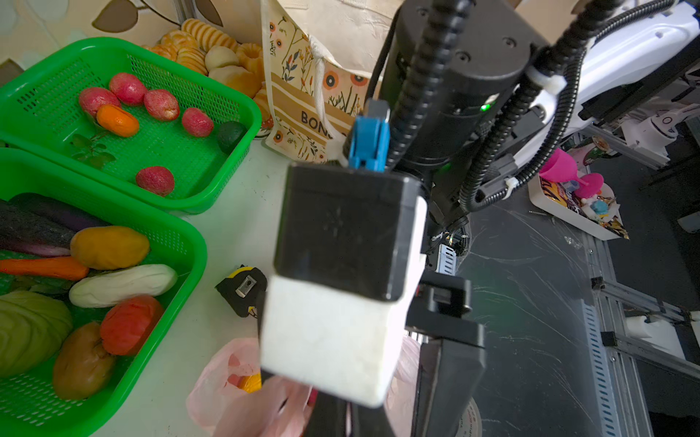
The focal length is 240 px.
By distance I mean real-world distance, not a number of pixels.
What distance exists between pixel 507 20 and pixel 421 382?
0.17 m

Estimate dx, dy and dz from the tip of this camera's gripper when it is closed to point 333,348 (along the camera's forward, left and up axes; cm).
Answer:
(-4.6, 0.2, 2.7)

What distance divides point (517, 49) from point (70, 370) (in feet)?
1.73

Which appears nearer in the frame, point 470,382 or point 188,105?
point 470,382

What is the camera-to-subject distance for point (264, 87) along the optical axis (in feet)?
2.00

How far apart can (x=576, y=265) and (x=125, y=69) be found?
45.19 inches

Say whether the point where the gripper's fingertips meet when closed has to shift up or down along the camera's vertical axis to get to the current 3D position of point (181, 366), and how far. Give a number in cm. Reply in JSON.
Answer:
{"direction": "down", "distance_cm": 16.4}

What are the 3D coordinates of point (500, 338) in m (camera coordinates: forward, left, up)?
(0.509, -0.315, -0.236)

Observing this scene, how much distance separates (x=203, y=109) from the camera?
0.54m

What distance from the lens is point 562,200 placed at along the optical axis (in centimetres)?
68.3

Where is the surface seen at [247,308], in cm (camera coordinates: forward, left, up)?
(40.4, 16.9, -13.9)

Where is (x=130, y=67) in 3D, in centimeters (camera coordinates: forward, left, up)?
(51.4, 46.2, 29.7)

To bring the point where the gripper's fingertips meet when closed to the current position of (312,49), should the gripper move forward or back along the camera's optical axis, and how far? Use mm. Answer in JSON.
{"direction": "forward", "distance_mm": 238}

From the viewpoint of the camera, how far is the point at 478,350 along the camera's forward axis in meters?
0.11

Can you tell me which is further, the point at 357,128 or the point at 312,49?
the point at 312,49

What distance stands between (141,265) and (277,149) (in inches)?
12.90

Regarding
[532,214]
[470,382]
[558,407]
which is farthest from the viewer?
[532,214]

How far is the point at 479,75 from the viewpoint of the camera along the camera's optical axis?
9.6cm

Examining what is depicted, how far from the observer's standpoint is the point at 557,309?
569 millimetres

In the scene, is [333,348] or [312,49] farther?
[312,49]

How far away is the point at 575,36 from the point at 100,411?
486 millimetres

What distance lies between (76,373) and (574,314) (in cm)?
91.1

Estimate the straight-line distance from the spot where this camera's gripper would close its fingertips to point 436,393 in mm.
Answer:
47

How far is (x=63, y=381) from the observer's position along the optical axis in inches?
11.86

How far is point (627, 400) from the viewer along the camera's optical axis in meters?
0.51

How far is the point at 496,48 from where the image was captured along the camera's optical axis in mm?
104

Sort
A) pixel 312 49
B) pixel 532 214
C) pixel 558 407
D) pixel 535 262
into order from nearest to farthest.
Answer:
pixel 312 49, pixel 558 407, pixel 535 262, pixel 532 214
